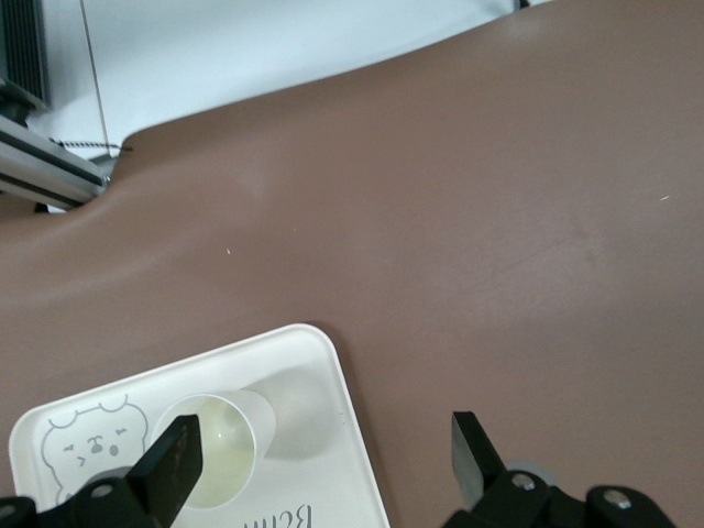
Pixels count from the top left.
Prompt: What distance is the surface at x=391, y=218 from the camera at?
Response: 38.1 centimeters

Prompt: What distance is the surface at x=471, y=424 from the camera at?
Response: 13.5 centimeters

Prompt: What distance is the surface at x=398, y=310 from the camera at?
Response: 37.0 centimeters

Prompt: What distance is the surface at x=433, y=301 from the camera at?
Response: 36.8 centimeters

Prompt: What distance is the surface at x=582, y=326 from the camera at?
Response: 35.2 centimeters

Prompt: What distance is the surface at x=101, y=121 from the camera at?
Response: 42.3 centimeters

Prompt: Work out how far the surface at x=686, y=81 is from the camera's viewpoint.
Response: 36.9 centimeters

